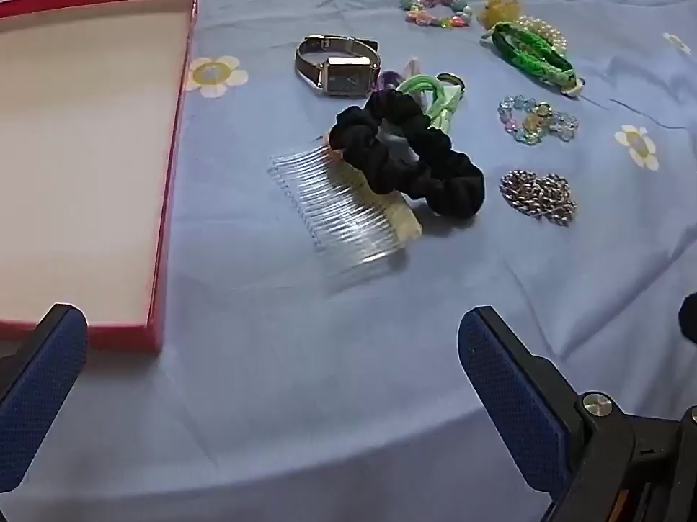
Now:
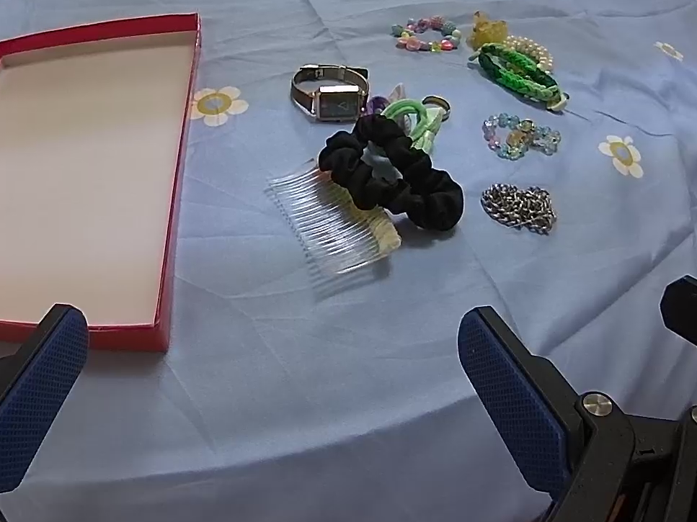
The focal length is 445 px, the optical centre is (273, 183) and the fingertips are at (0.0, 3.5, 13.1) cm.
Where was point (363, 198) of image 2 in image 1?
[380, 180]
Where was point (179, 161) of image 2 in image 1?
[174, 136]
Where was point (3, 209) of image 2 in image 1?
out of view
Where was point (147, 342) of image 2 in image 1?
[139, 342]
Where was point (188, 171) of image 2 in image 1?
[183, 147]
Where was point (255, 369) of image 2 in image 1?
[260, 372]
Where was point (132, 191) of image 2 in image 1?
[121, 169]
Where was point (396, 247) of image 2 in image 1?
[416, 236]
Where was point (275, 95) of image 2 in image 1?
[278, 66]
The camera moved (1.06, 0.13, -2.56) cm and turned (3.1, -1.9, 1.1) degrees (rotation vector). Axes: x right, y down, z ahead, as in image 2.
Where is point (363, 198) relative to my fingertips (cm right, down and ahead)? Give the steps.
Same point in image 1: (380, 180)
Lens distortion: small
Without the rotation = (380, 180) rotated by (-3.1, 1.9, -1.1) degrees = (396, 202)
Disparity in x = 396 - 363 = 33 px
Pixels from centre = 396 - 273 = 123 px
Depth = (focal length * move right - pixels from centre * move ahead) / disparity = (445 * 1.06 - 123 * (-2.56)) / 33 = (471.7 - (-314.88)) / 33 = 786.58 / 33 = 23.8 cm
Right of the camera = (x - centre x) * depth / focal length = (363 - 273) * 23.8 / 445 = 4.8 cm
Down from the camera = (y - centre y) * depth / focal length = (198 - 183) * 23.8 / 445 = 0.8 cm
Offset = (right, down, depth) - fingertips = (4.8, 0.8, 23.8) - (0.0, 3.5, 13.1) = (4.8, -2.7, 10.7) cm
Is that point where the fingertips would close? no
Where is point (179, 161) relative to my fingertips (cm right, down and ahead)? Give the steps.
Same point in image 1: (174, 136)
Lens distortion: small
Without the rotation = (174, 136) rotated by (-3.1, 1.9, -1.1) degrees = (189, 162)
Disparity in x = 189 - 179 = 10 px
Pixels from centre = 189 - 273 = -84 px
Depth = (focal length * move right - pixels from centre * move ahead) / disparity = (445 * 1.06 - (-84) * (-2.56)) / 10 = (471.7 - 215.04) / 10 = 256.66 / 10 = 25.7 cm
Right of the camera = (x - centre x) * depth / focal length = (179 - 273) * 25.7 / 445 = -5.4 cm
Down from the camera = (y - centre y) * depth / focal length = (161 - 183) * 25.7 / 445 = -1.3 cm
Offset = (right, down, depth) - fingertips = (-5.4, -1.3, 25.7) - (0.0, 3.5, 13.1) = (-5.4, -4.8, 12.6) cm
Is that point where the fingertips would close? no
